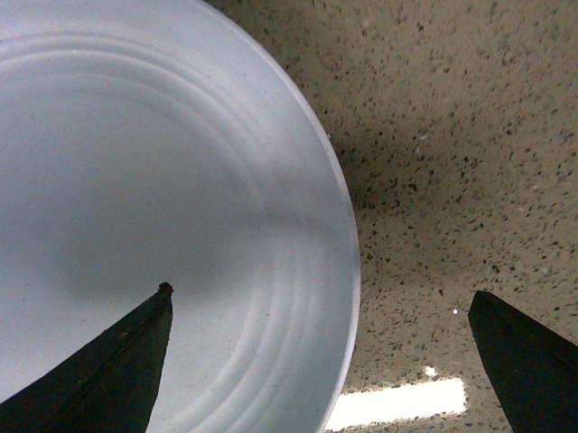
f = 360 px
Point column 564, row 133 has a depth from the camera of fifteen centimetres.
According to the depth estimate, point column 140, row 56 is thirteen centimetres from the camera.
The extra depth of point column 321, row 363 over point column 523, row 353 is four centimetres.
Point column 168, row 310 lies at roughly ten centimetres from the camera.
